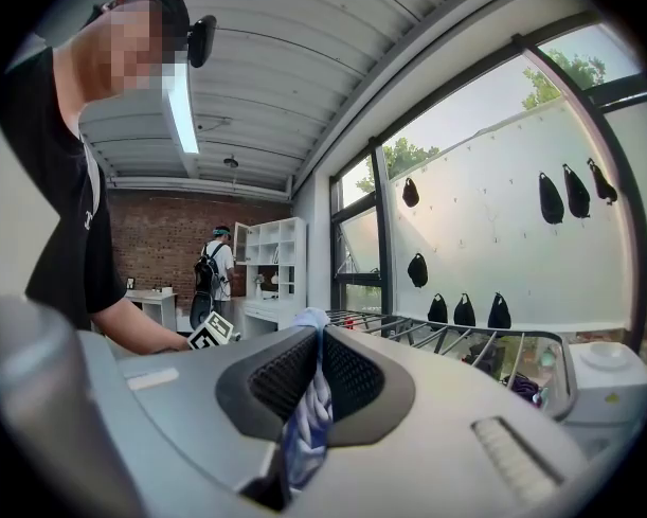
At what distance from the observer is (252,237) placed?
251.3 cm

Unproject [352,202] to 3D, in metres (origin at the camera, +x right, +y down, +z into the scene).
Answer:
(0.374, -0.730, 1.993)

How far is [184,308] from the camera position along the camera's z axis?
213.5cm

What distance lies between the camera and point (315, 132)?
1.731 meters

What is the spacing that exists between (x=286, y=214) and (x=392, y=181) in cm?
226.0

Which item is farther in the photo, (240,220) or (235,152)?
(240,220)

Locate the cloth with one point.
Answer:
[305, 407]

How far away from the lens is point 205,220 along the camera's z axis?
2399 mm

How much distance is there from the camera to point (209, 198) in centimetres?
241.9

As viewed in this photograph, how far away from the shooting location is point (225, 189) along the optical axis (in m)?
2.288

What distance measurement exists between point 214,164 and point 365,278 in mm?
2924

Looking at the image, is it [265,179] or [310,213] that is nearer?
[310,213]

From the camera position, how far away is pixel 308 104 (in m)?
1.294

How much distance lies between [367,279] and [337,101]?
1931 millimetres

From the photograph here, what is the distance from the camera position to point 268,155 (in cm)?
210.2

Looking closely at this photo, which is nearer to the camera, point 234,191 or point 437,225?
point 437,225

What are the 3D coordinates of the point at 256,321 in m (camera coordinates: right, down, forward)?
(-0.942, 0.896, 2.117)

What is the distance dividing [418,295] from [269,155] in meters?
2.629
